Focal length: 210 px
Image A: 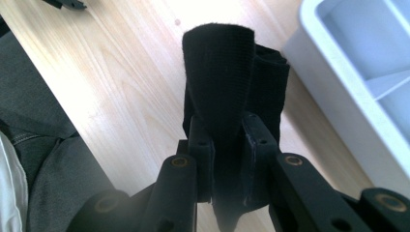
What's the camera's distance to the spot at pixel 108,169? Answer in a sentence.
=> The depth of the spot at pixel 108,169 is 220 mm.
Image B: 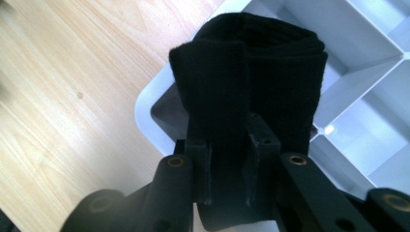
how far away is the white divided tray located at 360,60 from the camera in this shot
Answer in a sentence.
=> The scene depth at the white divided tray located at 360,60 is 143 mm.
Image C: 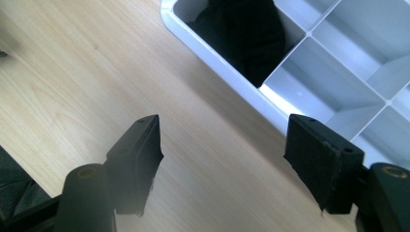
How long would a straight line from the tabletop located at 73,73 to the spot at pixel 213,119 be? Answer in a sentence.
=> The Euclidean distance from the tabletop located at 73,73 to the spot at pixel 213,119 measures 156 mm.
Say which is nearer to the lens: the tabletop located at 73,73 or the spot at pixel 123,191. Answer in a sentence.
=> Checking the tabletop located at 73,73 against the spot at pixel 123,191, the one with less depth is the spot at pixel 123,191.
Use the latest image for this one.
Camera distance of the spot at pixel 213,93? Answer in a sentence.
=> The spot at pixel 213,93 has a depth from the camera of 209 mm.
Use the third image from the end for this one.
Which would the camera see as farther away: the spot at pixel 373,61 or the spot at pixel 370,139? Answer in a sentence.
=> Between the spot at pixel 373,61 and the spot at pixel 370,139, the greater distance from the camera belongs to the spot at pixel 373,61.
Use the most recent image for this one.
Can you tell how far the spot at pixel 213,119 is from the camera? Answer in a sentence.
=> The spot at pixel 213,119 lies at roughly 210 mm from the camera.
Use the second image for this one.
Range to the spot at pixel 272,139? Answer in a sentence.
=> The camera sees the spot at pixel 272,139 at a depth of 77 mm.
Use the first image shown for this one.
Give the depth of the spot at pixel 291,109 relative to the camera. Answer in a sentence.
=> The camera sees the spot at pixel 291,109 at a depth of 204 mm.
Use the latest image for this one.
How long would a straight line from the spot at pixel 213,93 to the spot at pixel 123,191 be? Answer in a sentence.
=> The distance of the spot at pixel 213,93 from the spot at pixel 123,191 is about 152 mm.
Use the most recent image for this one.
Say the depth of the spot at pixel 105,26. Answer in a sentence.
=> From where the picture was taken, the spot at pixel 105,26 is about 218 mm away.
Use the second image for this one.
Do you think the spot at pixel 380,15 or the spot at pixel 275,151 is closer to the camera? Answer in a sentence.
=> Between the spot at pixel 380,15 and the spot at pixel 275,151, the one that comes first in depth is the spot at pixel 275,151.
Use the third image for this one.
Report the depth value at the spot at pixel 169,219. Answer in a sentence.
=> The spot at pixel 169,219 sits 214 mm from the camera.
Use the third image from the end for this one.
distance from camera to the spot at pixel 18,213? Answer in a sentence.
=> The range from the camera to the spot at pixel 18,213 is 282 mm.
